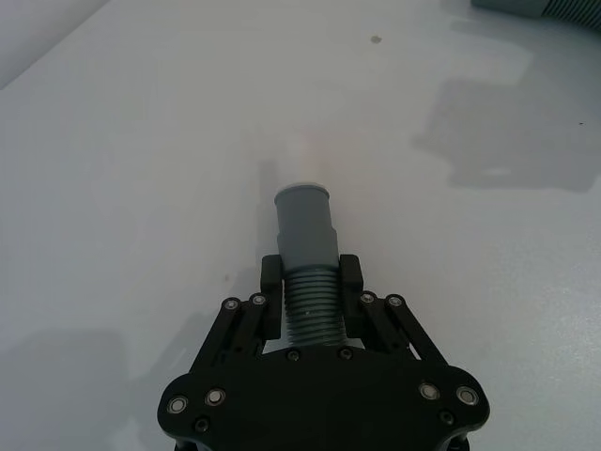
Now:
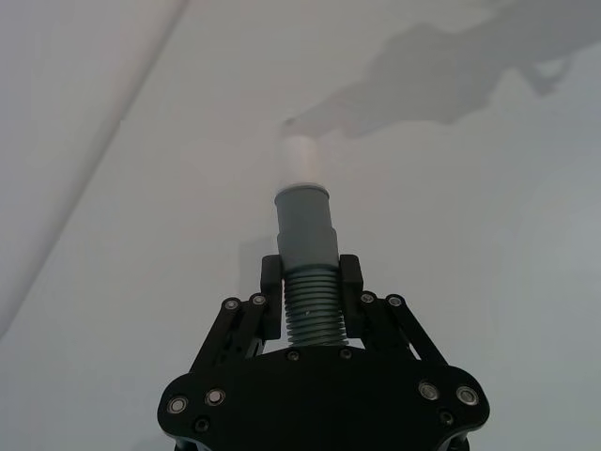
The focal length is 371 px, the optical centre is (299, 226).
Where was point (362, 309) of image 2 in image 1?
on the gripper
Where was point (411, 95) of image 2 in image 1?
[555, 67]
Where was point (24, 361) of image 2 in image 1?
out of view
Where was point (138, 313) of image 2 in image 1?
[113, 207]
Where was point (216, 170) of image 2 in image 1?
[278, 66]
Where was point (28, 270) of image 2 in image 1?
out of view
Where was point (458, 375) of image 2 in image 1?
on the gripper
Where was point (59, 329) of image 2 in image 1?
out of view
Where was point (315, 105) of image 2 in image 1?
[429, 36]
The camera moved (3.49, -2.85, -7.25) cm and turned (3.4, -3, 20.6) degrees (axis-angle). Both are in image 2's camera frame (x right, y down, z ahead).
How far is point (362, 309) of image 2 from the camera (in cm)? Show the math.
In image 1: it moves with the camera, so can't triangulate
Depth by eye ≈ 14.0 cm
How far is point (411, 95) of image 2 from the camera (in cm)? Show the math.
In image 1: (555, 67)
Lens distortion: small
With the camera's turn undone = (555, 67) rotated by (-3.4, 3, -20.6) degrees = (506, 5)
Shift in x = 506 − 411 = 95 px
Pixels from centre = 506 − 299 = 207 px
Depth = (focal length × move right − pixels from centre × move ahead) ÷ shift = (371 × 3.49 − 207 × (-7.25)) ÷ 95 = (1294.79 − (-1500.75)) ÷ 95 = 2795.54 ÷ 95 = 29.4 cm
